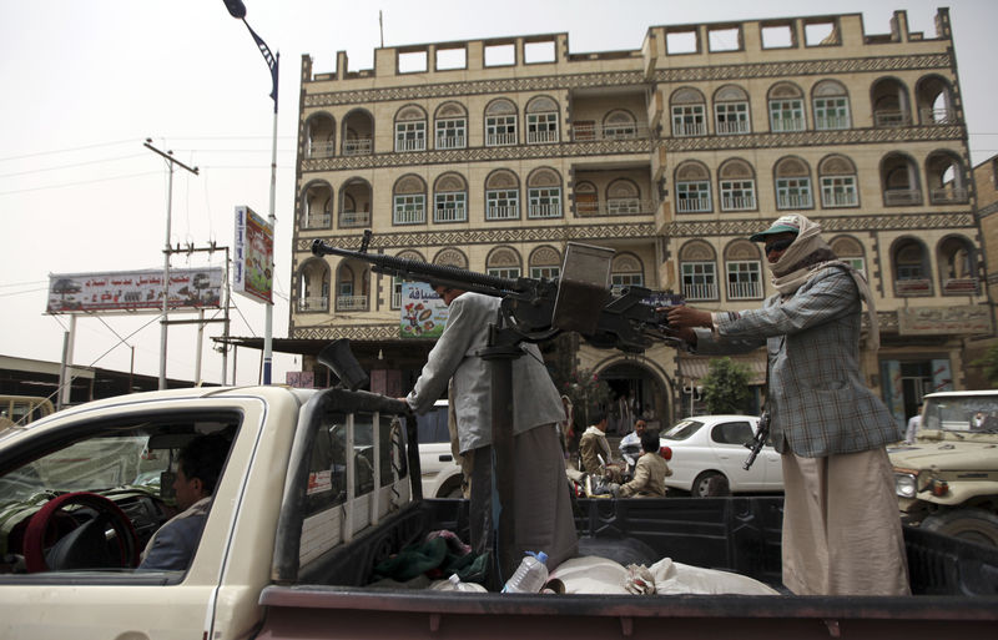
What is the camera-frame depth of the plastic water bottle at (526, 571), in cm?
174.6
